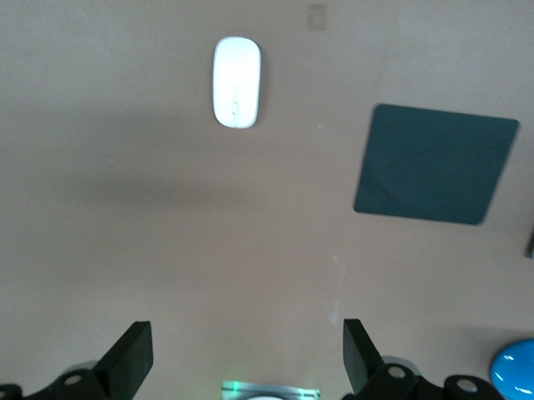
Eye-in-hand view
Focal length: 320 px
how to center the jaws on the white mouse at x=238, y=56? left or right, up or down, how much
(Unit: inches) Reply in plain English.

To line the gripper up with the white mouse, it should move 1.2 inches to the left and 9.0 inches up.

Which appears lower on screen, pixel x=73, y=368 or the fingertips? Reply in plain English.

In the 2D image, pixel x=73, y=368 appears lower than the fingertips.

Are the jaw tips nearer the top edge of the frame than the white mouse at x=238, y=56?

No.

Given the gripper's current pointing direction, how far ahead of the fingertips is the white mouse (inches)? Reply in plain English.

Along the tool axis, the white mouse sits beyond the tool tip by 10.6 inches.

